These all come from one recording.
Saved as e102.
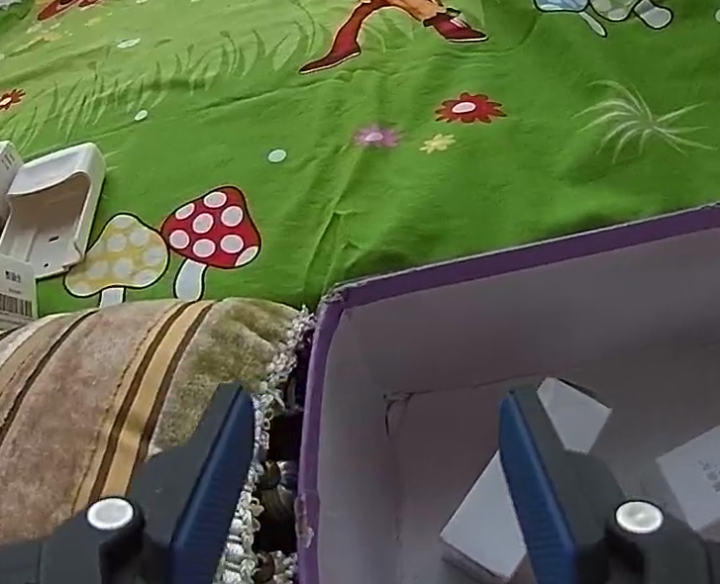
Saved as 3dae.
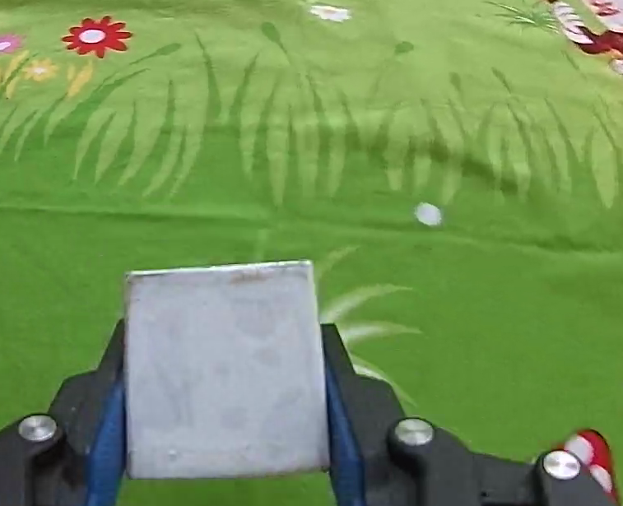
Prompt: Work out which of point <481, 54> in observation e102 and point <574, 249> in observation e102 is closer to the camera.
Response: point <574, 249> in observation e102

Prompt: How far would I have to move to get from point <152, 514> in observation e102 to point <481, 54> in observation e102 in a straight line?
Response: 330 millimeters

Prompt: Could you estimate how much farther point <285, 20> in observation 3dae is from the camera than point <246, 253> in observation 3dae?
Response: 53 millimeters

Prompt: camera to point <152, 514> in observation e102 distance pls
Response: 79 millimeters

